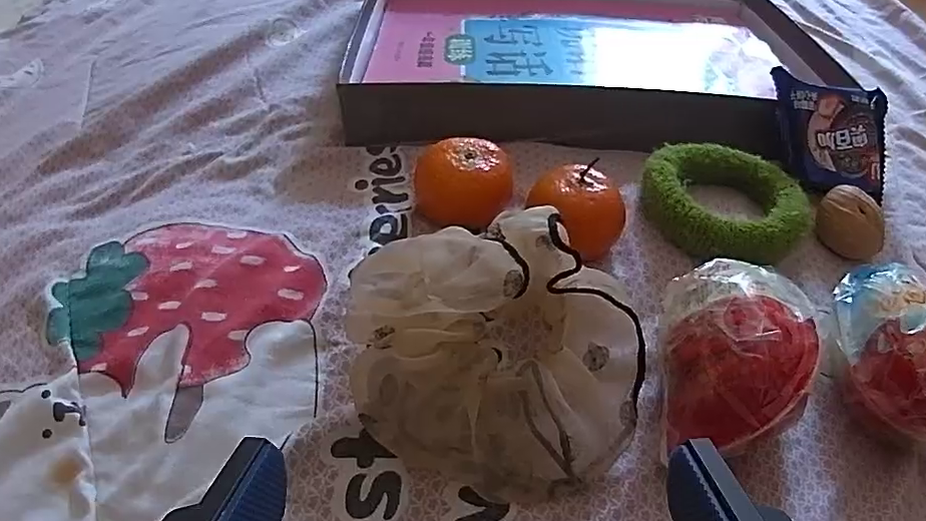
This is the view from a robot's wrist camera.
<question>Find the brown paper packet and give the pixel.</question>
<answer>Not in the image.</answer>
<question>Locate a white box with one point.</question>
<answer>White box not visible.</answer>
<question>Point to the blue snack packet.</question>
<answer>(834, 135)</answer>
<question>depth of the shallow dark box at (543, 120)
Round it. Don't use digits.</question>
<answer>Twenty-nine centimetres.</answer>
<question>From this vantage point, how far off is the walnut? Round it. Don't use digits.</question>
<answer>Twenty-three centimetres.</answer>
